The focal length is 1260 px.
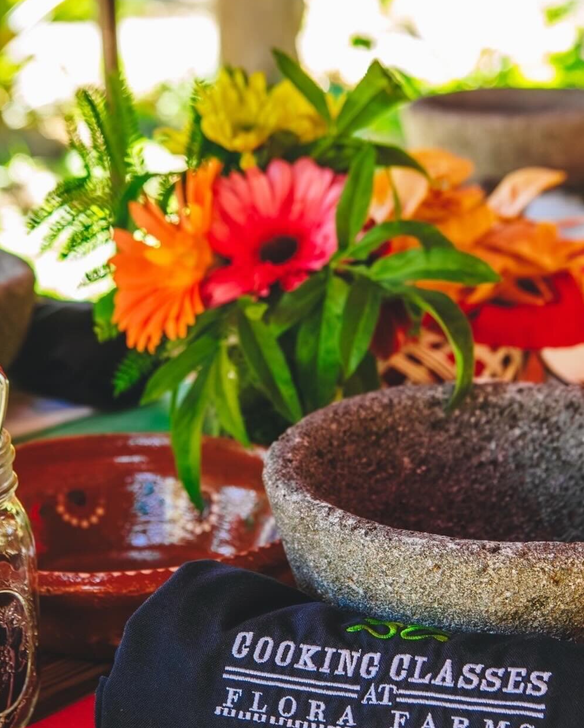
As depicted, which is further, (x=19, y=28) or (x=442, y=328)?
(x=19, y=28)

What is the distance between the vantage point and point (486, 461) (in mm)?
714

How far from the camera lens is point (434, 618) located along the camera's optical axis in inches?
20.9

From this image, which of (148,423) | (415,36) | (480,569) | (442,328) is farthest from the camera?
(415,36)

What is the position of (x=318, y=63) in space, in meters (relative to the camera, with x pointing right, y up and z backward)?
(0.11, 1.30, -5.53)

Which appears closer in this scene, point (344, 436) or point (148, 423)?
point (344, 436)

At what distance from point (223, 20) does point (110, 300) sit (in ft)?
10.6

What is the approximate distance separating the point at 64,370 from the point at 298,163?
15.7 inches

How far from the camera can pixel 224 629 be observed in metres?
0.53

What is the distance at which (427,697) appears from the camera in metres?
0.49

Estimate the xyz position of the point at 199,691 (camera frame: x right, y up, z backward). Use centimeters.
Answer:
(-4, -13, -51)

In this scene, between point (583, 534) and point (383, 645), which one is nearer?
point (383, 645)

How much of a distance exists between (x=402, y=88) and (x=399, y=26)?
2.86 feet

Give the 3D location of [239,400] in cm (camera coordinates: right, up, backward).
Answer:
(-3, -2, -82)

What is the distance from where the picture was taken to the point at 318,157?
798 mm

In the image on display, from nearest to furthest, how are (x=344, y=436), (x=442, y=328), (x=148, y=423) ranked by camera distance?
1. (x=344, y=436)
2. (x=442, y=328)
3. (x=148, y=423)

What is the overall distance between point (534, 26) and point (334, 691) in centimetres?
373

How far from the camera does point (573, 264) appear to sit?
0.88 meters

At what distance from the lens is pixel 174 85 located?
505cm

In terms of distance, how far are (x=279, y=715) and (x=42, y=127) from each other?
4348 millimetres

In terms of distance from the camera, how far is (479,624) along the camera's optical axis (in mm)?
522

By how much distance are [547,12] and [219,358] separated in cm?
252

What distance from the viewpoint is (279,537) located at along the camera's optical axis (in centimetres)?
62
